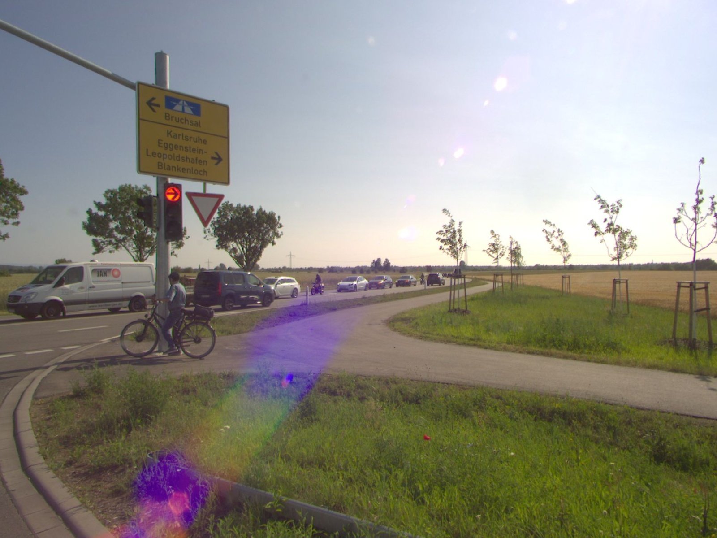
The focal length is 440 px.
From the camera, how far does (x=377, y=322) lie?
17.2 meters

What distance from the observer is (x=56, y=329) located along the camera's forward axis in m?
13.0

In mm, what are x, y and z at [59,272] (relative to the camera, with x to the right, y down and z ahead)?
(-12963, 167, 18676)

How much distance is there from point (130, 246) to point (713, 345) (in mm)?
39408

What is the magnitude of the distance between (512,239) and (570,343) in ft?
125

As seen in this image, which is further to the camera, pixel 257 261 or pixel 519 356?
pixel 257 261

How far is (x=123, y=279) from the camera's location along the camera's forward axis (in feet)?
64.6

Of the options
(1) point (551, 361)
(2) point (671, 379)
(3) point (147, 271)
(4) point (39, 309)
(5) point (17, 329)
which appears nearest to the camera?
(2) point (671, 379)

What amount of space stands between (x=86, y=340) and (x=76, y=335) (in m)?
1.29

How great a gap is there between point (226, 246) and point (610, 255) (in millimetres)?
38584

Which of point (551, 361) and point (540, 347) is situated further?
point (540, 347)

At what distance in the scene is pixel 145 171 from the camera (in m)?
8.72

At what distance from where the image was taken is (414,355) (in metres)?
9.97

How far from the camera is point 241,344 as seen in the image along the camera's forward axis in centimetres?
1064

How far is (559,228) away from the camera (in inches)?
1428

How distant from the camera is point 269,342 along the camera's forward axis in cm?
1131

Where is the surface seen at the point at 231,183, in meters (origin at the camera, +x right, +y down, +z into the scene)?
(-2.94, -1.90, 10.09)

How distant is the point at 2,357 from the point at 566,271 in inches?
1461

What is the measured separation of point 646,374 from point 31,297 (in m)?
19.7

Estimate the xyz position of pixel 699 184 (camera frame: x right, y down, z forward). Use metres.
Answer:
(9.76, -2.31, 12.99)

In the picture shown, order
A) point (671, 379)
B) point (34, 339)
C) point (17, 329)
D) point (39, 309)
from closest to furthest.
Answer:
point (671, 379)
point (34, 339)
point (17, 329)
point (39, 309)

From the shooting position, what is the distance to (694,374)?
880 centimetres

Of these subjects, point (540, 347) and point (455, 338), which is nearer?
point (540, 347)
